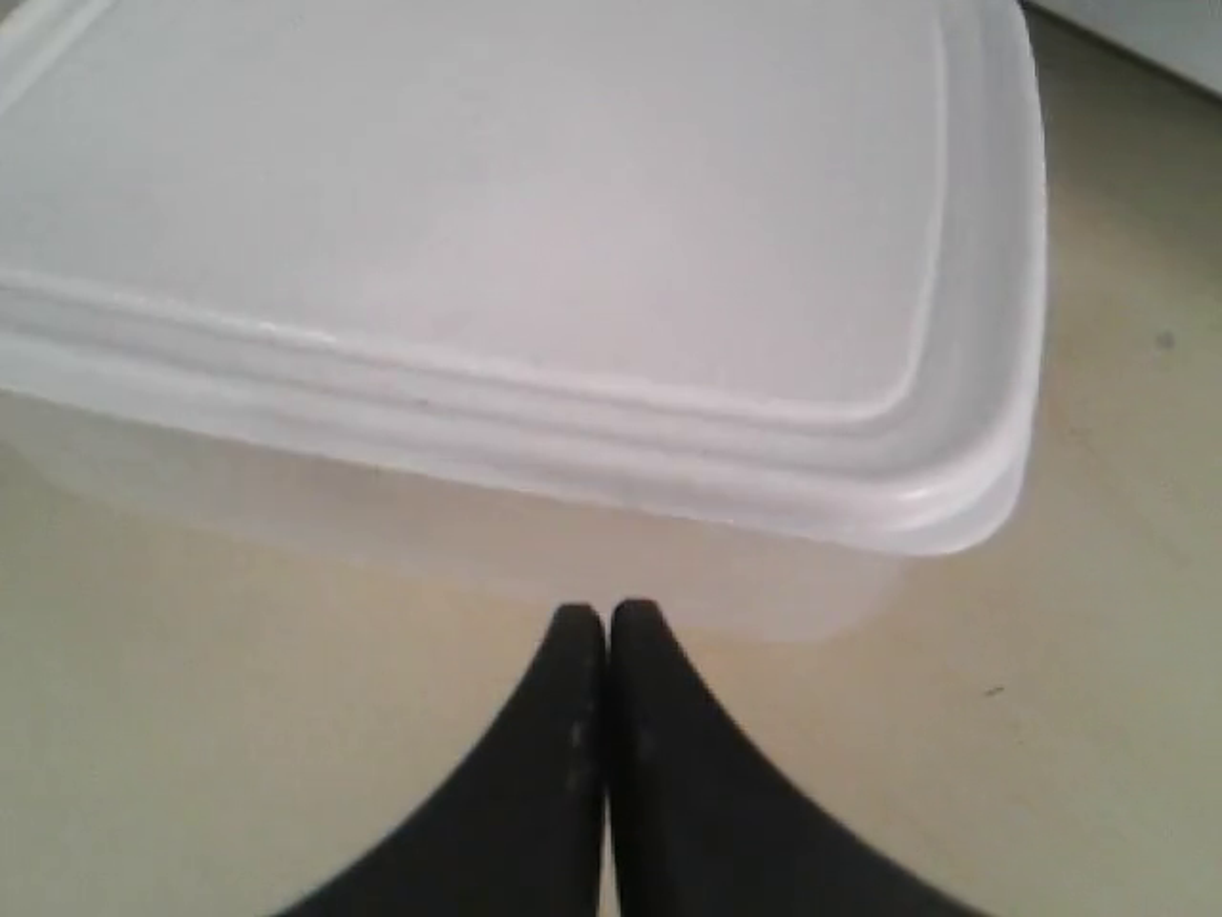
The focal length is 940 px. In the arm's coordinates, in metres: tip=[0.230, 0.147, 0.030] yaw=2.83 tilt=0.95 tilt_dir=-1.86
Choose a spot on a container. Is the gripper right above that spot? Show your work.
Container: pixel (514, 228)
Spot straight below the gripper: (603, 759)
Gap right in the image ~ -0.015 m
Gap up in the image ~ 0.065 m
Image right, in the arm's axes = (cos(yaw), sin(yaw)) = (cos(2.83), sin(2.83)) = (-0.952, 0.307)
Image up, in the arm's axes = (-sin(yaw), cos(yaw)) = (-0.307, -0.952)
Move = gap right * image right + gap up * image up = -0.015 * (-0.952, 0.307) + 0.065 * (-0.307, -0.952) = (-0.006, -0.066) m
New position = tip + move = (0.230, 0.147) + (-0.006, -0.066) = (0.224, 0.081) m
Length of the move = sqrt((-0.006)**2 + (-0.066)**2) = 0.066 m
Lined up (within 0.02 m)? 0.066 >= 0.02, so no
